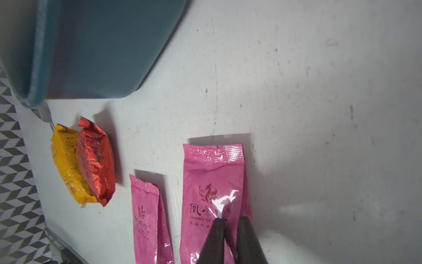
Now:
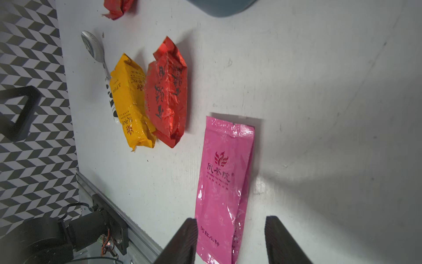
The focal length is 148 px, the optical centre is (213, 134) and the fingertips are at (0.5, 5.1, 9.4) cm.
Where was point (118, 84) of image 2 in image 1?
[55, 151]
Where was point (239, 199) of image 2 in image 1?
[157, 245]
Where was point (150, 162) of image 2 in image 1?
[101, 213]
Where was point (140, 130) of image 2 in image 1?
[81, 190]
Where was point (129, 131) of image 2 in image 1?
[72, 191]
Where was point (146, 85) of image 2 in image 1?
[78, 152]
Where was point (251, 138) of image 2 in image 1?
[158, 194]
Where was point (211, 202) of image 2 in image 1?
[141, 251]
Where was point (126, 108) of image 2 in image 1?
[66, 172]
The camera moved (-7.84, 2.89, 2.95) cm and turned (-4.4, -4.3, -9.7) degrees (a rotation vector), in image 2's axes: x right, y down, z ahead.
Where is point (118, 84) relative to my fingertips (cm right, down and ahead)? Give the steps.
Match in image 1: (55, 151)
Lens distortion: small
With the camera's turn undone = (55, 151) rotated by (4.4, 4.3, 9.7) degrees = (77, 115)
Shift in x = 77 - 118 = -41 px
Pixels from centre = 77 - 213 = -136 px
Depth = (focal length * move right - pixels from centre * move ahead) / shift = (148 * (-7.84) - (-136) * 2.95) / (-41) = (-1160.32 - (-401.2)) / (-41) = -759.12 / (-41) = 18.5 cm
Right of the camera ~ -12.0 cm
Down from the camera ~ -5.8 cm
Offset = (right, down, depth) - fingertips = (-12.0, -5.8, 18.5) - (0.5, 5.1, 9.4) = (-12.5, -10.9, 9.1) cm
Between the fingers? no
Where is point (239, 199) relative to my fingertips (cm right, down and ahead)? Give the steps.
Match in image 1: (157, 245)
Lens distortion: small
With the camera's turn undone = (157, 245) rotated by (4.4, 4.3, 9.7) degrees = (156, 216)
Shift in x = 156 - 239 = -83 px
Pixels from centre = 156 - 213 = -57 px
Depth = (focal length * move right - pixels from centre * move ahead) / shift = (148 * (-7.84) - (-57) * 2.95) / (-83) = (-1160.32 - (-168.15)) / (-83) = -992.17 / (-83) = 12.0 cm
Right of the camera ~ 2.1 cm
Down from the camera ~ 4.9 cm
Offset = (right, down, depth) - fingertips = (2.1, 4.9, 12.0) - (0.5, 5.1, 9.4) = (1.6, -0.2, 2.6) cm
Between the fingers? no
